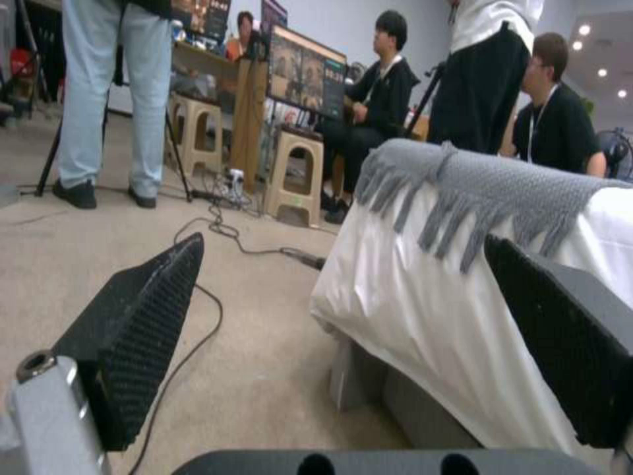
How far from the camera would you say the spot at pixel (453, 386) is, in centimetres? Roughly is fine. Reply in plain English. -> The camera is separated from the spot at pixel (453, 386) by 51 cm.
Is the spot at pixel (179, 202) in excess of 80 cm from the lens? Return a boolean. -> true
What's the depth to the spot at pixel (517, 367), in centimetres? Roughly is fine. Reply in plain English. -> From where the picture was taken, the spot at pixel (517, 367) is about 43 cm away.
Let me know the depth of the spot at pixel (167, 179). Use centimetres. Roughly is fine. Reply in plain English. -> The depth of the spot at pixel (167, 179) is 192 cm.
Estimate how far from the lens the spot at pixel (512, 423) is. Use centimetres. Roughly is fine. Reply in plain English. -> Relative to the camera, the spot at pixel (512, 423) sits at a depth of 43 cm.
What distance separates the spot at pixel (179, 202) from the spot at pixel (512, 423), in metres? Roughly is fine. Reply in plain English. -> The distance of the spot at pixel (179, 202) from the spot at pixel (512, 423) is about 1.63 m.
